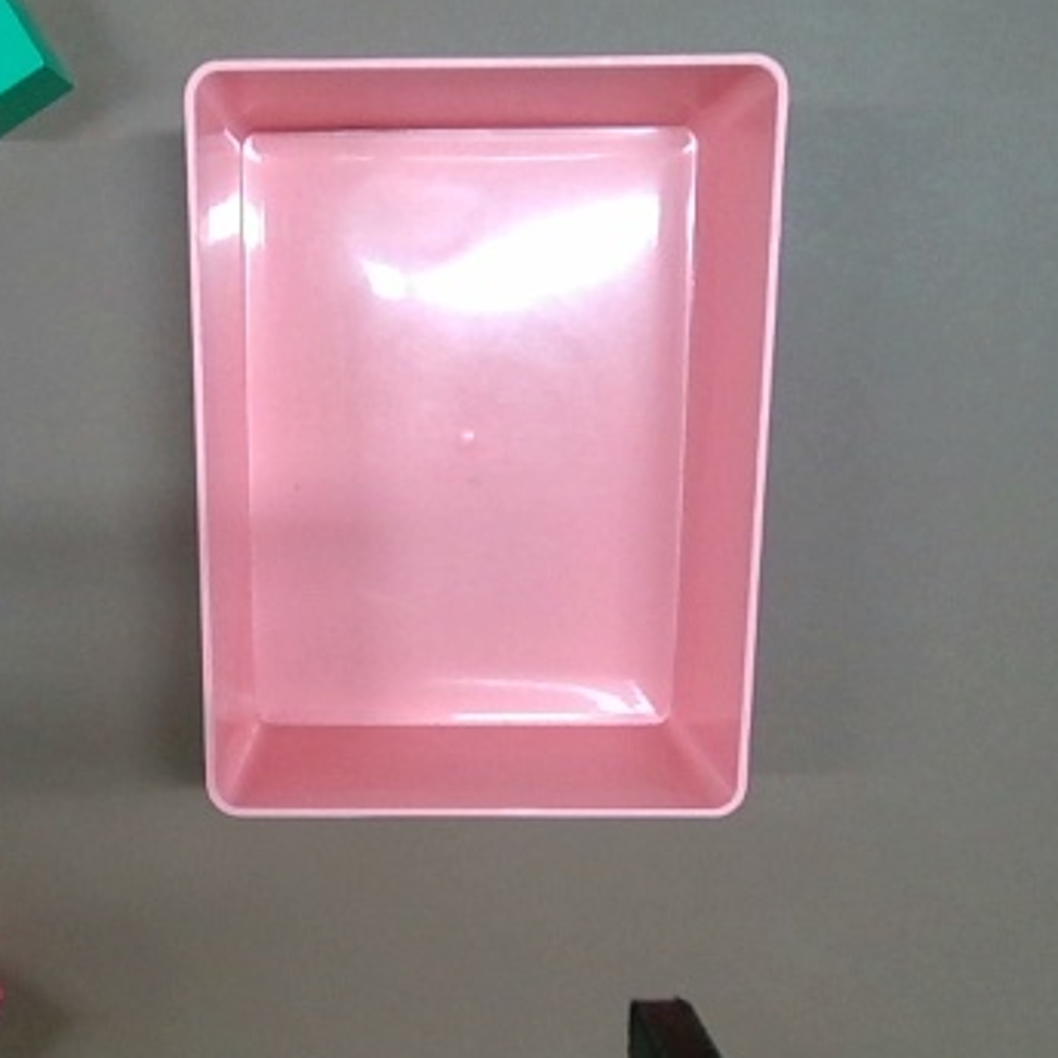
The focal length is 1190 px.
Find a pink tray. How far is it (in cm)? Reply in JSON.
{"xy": [484, 281], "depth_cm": 58.2}
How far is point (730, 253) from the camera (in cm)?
53.3
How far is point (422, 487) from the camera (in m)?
0.605
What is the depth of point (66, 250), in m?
0.586
